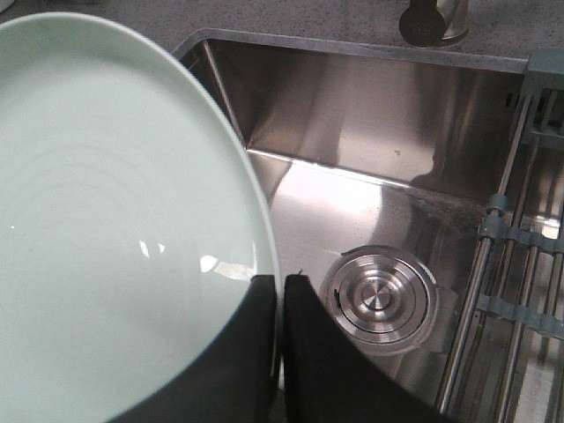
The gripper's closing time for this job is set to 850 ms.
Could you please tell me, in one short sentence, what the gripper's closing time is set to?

The gripper's closing time is set to 850 ms.

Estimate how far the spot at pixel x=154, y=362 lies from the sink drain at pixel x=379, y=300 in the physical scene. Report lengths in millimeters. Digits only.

391

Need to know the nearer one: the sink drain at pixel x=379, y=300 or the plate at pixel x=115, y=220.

plate

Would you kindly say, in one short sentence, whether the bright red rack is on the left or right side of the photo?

The rack is on the right side, but it is grey rather than bright red.

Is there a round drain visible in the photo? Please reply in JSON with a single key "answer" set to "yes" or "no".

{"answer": "yes"}

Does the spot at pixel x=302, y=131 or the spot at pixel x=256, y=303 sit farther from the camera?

spot at pixel x=302, y=131

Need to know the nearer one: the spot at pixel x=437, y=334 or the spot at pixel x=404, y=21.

spot at pixel x=404, y=21

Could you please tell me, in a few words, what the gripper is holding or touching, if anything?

A pale, whitish plate

